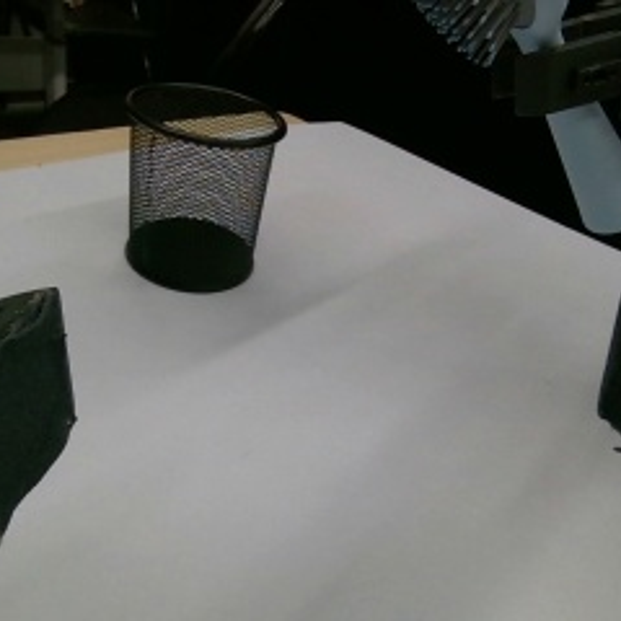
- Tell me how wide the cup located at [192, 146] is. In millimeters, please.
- Something like 75 millimeters.
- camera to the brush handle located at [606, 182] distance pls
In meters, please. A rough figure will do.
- It's about 0.24 meters away.
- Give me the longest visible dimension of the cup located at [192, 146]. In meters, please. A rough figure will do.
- 0.13 meters, roughly.
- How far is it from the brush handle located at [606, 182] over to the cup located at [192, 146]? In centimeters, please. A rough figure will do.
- Roughly 19 centimeters in a straight line.
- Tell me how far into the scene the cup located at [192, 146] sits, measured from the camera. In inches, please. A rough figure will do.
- 11 inches, roughly.
